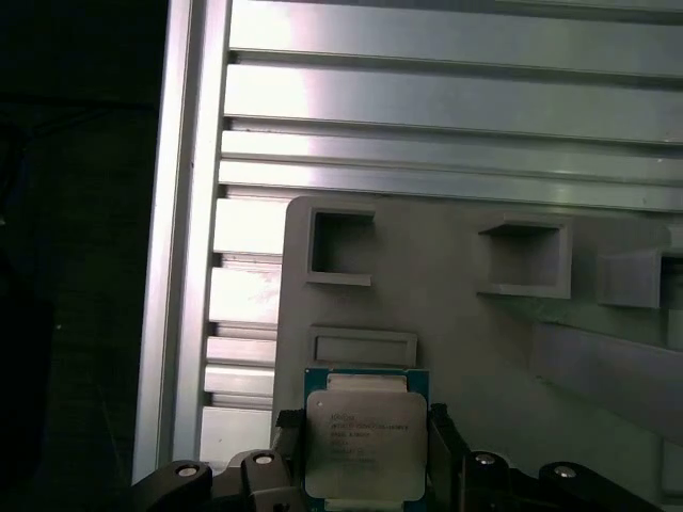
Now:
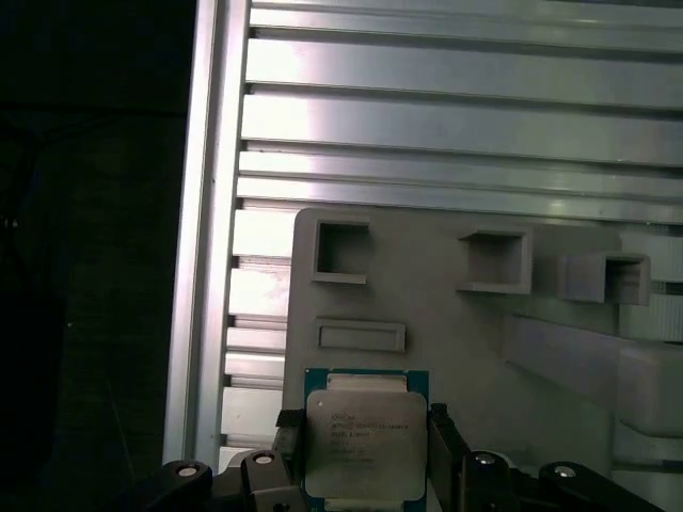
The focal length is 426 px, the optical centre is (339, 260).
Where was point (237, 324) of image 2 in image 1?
[219, 333]
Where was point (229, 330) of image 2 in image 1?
[210, 339]
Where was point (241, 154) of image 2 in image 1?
[224, 133]
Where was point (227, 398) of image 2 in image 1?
[207, 419]
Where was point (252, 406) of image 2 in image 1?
[235, 429]
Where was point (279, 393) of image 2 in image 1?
[265, 412]
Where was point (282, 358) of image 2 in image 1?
[271, 373]
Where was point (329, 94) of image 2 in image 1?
[324, 64]
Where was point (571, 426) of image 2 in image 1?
[611, 452]
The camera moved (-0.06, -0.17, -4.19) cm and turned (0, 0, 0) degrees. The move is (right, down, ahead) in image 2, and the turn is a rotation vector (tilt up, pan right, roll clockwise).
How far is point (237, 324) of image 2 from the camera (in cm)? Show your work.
In image 1: (219, 333)
Lens distortion: small
With the camera's turn undone = (219, 333) rotated by (0, 0, 0) degrees = (219, 333)
Shift in x = 219 - 237 = -18 px
Pixels from centre = 219 - 339 = -120 px
Depth = (focal length · move right - pixels from centre · move ahead) / shift = (426 · (-0.06) - (-120) · (-4.19)) / (-18) = (-25.56 - 502.8) / (-18) = -528.36 / (-18) = 29.4 cm
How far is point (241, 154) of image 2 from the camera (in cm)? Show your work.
In image 1: (224, 133)
Lens distortion: small
With the camera's turn undone = (224, 133) rotated by (0, 0, 0) degrees = (224, 133)
Shift in y = 133 - 154 = -21 px
Pixels from centre = 133 - 260 = -127 px
Depth = (focal length · move down - pixels from centre · move ahead) / shift = (426 · (-0.17) - (-127) · (-4.19)) / (-21) = (-72.42 - 532.13) / (-21) = -604.55 / (-21) = 28.8 cm
